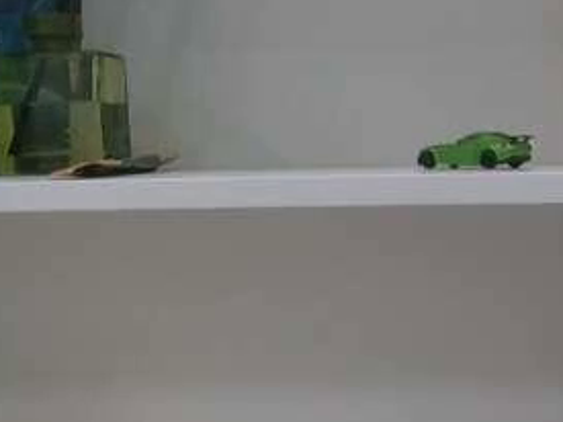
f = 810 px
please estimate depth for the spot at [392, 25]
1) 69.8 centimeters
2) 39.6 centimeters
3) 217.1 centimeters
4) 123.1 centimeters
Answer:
1)
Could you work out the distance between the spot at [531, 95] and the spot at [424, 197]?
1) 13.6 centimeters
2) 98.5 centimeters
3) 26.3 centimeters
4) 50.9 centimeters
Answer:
3)
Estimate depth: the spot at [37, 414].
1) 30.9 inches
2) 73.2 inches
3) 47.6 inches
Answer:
1)
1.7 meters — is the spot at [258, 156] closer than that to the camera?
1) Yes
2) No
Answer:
1)
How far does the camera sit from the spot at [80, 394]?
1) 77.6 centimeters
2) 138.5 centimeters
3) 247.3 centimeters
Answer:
1)
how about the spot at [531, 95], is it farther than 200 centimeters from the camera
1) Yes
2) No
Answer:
2)
